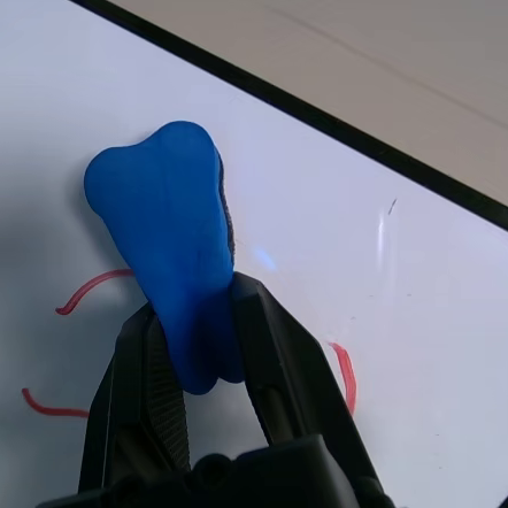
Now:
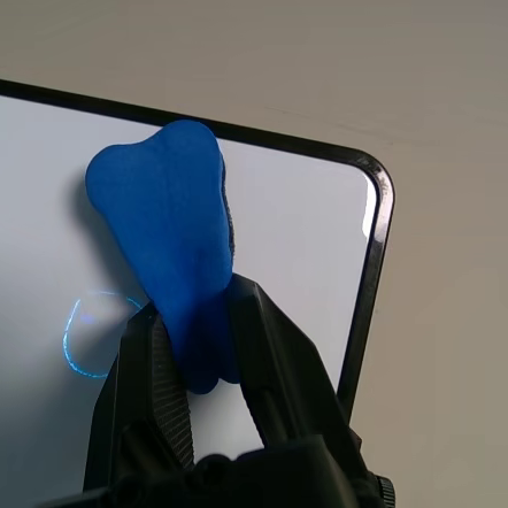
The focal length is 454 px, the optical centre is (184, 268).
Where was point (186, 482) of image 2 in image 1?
on the gripper
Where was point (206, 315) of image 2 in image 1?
moved
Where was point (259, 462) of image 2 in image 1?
on the gripper
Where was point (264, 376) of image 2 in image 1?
on the gripper
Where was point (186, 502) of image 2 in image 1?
on the gripper
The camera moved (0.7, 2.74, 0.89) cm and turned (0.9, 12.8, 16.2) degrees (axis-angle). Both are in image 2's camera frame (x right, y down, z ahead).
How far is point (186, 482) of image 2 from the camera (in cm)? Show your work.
Match in image 1: it moves with the camera, so can't triangulate
Depth by eye: about 6.8 cm
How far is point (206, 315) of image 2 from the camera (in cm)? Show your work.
Match in image 1: it moved, so can't triangulate
Depth by eye: about 13.3 cm
